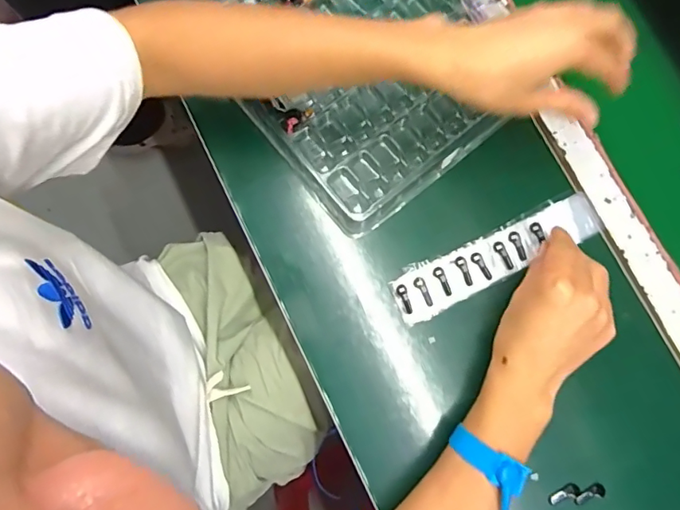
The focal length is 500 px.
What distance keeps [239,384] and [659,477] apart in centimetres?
41.3

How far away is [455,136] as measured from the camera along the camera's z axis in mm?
462

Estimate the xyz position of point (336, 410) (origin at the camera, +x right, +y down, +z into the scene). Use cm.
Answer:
(-0.3, 13.6, 43.5)

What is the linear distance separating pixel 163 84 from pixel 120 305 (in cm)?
18.1

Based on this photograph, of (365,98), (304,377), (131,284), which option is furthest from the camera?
(304,377)

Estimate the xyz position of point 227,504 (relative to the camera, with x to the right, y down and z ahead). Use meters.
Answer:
(-0.132, 0.292, 0.585)

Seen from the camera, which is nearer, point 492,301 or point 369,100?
point 492,301

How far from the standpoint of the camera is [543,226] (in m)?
0.457

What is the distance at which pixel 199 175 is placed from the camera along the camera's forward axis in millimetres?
1261

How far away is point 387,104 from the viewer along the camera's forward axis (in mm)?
465

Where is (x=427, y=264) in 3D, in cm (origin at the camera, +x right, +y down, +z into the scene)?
(7.9, 0.9, 45.0)

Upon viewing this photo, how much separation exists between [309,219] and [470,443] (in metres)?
0.234

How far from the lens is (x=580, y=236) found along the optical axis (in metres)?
0.459

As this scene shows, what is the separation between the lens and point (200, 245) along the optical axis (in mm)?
616

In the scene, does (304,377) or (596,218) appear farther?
(304,377)

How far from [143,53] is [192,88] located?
43 mm

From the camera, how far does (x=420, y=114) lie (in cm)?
46.6

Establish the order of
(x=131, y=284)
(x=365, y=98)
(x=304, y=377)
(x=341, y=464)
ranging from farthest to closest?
(x=341, y=464)
(x=304, y=377)
(x=365, y=98)
(x=131, y=284)

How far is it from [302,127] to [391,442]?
28.9cm

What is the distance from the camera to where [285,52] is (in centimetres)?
36.7

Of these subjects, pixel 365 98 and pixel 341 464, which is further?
pixel 341 464

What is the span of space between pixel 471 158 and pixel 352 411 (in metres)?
0.325

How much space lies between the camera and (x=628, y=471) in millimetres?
432
